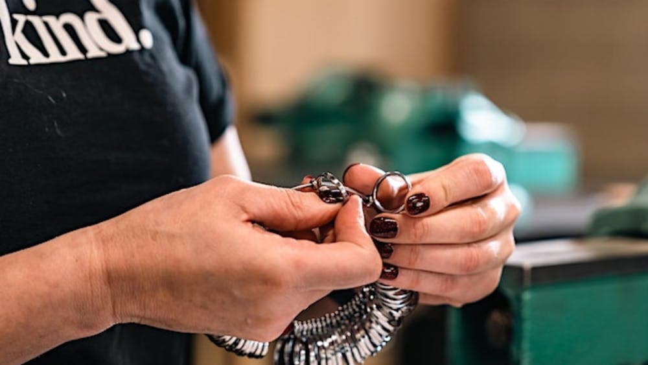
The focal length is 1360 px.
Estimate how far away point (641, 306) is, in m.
0.801
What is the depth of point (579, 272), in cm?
76.4
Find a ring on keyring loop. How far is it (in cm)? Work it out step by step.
Position in the image: (378, 186)
Edge pixels: (380, 211), (399, 172)
Size in pixels = sqrt((399 - 380)**2 + (211 - 172)**2) = 43 px
Physical size ~ 2.1 cm
Distance from the camera = focal length * physical size / size in pixels = 1360 * 2.1 / 43 = 66.4 cm
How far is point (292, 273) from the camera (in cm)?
58.8
